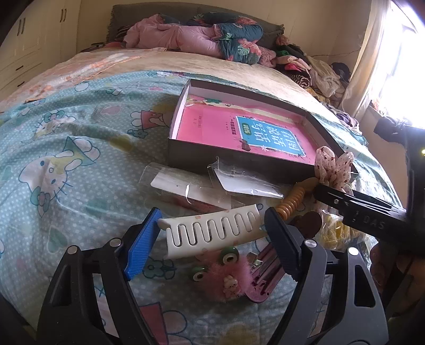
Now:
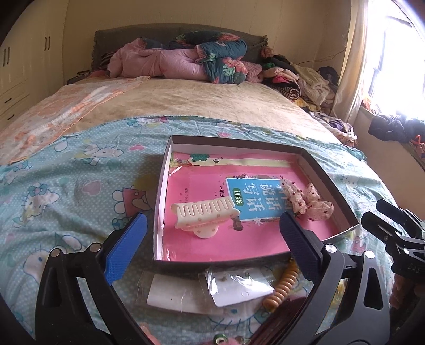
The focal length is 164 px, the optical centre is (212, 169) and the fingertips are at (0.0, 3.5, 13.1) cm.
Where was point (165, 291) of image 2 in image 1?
[172, 178]
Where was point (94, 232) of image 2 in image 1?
[109, 135]
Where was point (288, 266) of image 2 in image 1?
[295, 186]
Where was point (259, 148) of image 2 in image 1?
[268, 103]
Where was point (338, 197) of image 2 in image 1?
[339, 152]
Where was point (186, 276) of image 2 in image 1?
[196, 171]
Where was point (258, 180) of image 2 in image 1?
[265, 123]
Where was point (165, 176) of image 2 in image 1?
[182, 103]
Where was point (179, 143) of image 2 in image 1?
[196, 87]
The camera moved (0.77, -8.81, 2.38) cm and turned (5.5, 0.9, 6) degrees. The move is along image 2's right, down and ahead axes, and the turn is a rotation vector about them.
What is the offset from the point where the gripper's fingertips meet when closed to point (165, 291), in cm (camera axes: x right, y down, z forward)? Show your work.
Match in image 1: (172, 178)
Lens distortion: too large to triangulate
Depth by eye ≈ 11.6 cm
Right of the camera ≈ -4.3 cm
Down from the camera ≈ 11.4 cm
Offset = (right, down, depth) − fingertips = (-4.3, 11.4, 11.6) − (0.0, 3.5, 13.1) = (-4.3, 7.9, -1.5) cm
Between the fingers? no
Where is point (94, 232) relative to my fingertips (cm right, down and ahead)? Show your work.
Match in image 1: (109, 135)
Lens distortion: too large to triangulate
Depth by eye ≈ 14.9 cm
Right of the camera ≈ -14.1 cm
Down from the camera ≈ 7.7 cm
Offset = (right, down, depth) − fingertips = (-14.1, 7.7, 14.9) − (0.0, 3.5, 13.1) = (-14.1, 4.2, 1.8) cm
Between the fingers? no
